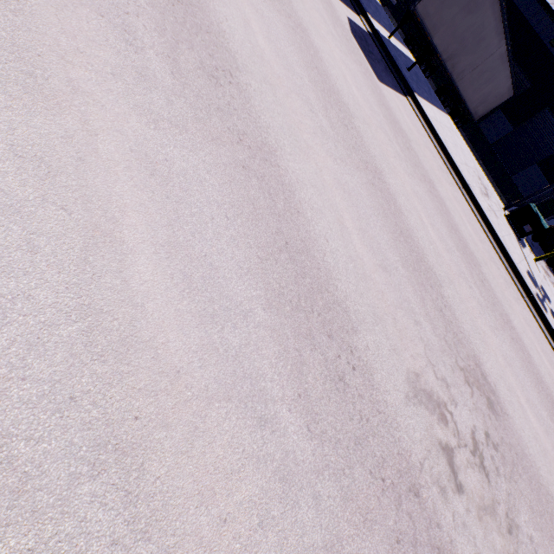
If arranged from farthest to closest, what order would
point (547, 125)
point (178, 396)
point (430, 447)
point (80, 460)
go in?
1. point (547, 125)
2. point (430, 447)
3. point (178, 396)
4. point (80, 460)

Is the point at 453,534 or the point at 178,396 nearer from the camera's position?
the point at 178,396

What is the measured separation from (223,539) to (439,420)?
149 inches

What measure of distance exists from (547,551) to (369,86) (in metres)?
12.5

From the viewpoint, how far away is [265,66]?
5.72 m

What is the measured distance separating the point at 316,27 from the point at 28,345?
11.3 m

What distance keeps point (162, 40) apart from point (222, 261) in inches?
143

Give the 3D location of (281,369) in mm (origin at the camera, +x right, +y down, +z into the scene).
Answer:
(53, 1029, 3092)

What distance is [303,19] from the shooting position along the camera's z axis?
8352 mm

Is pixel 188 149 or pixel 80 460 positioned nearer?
pixel 80 460

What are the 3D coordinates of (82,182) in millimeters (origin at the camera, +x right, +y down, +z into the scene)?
(-1836, -896, 2617)

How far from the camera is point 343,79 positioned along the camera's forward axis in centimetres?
834

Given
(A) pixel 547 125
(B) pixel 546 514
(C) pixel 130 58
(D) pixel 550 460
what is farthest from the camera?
(A) pixel 547 125

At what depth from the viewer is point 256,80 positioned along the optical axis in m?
5.27

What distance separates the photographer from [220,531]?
7.15ft

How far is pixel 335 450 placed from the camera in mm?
3084

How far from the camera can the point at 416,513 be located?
11.2ft

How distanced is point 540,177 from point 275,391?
26704 millimetres

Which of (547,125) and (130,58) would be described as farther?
(547,125)

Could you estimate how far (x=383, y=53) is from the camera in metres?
13.2

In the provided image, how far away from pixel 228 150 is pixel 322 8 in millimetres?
10366

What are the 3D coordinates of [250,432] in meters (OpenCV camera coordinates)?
(-0.25, 1.47, 2.62)

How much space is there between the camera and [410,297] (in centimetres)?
548
